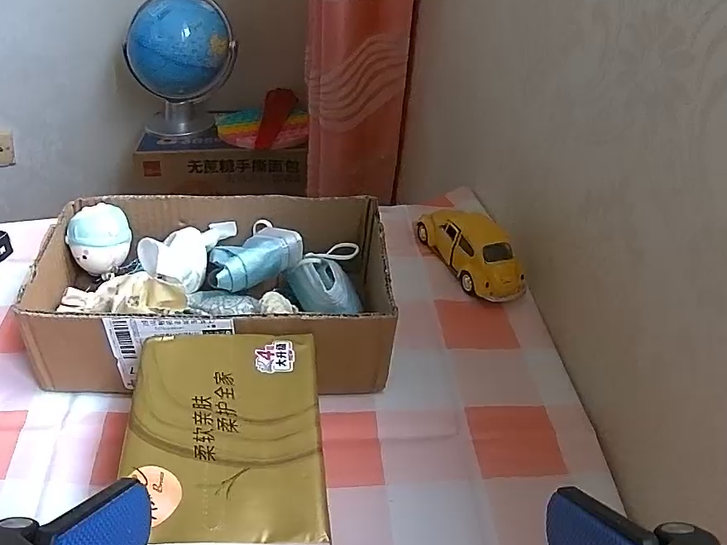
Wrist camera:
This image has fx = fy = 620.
- Could the gripper sweep through the whole left half of the photo and hit the part of the cardboard box near 71,351?
= yes
- Cropping away the half of the image without the part of the cardboard box near 71,351, which half would be kept, right or left?
= left
